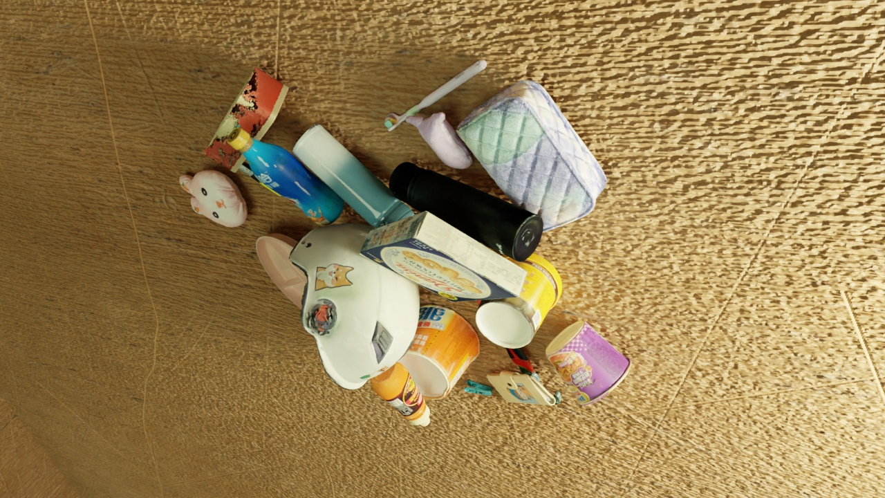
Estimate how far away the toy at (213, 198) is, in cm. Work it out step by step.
Edges: (179, 176), (245, 220)
Physical span across the view ≈ 15.0 cm
Span in the image = sqrt((245 - 179)^2 + (220 - 176)^2) = 79 px
Focal length ≈ 630 px
Depth = focal length * physical span / span in the image = 630 * 15.0 / 79 = 119.6 cm
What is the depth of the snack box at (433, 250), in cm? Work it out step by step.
Edges: (382, 226), (517, 296)
Physical span across the view ≈ 21.9 cm
Span in the image = sqrt((517 - 382)^2 + (296 - 226)^2) = 152 px
Depth = focal length * physical span / span in the image = 630 * 21.9 / 152 = 90.8 cm
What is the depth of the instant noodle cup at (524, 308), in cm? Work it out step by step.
Edges: (552, 264), (490, 341)
Physical span across the view ≈ 15.3 cm
Span in the image = sqrt((552 - 490)^2 + (341 - 264)^2) = 99 px
Depth = focal length * physical span / span in the image = 630 * 15.3 / 99 = 97.4 cm
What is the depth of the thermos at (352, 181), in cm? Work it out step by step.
Edges: (302, 135), (394, 221)
Physical span across the view ≈ 19.9 cm
Span in the image = sqrt((394 - 302)^2 + (221 - 135)^2) = 126 px
Depth = focal length * physical span / span in the image = 630 * 19.9 / 126 = 99.5 cm
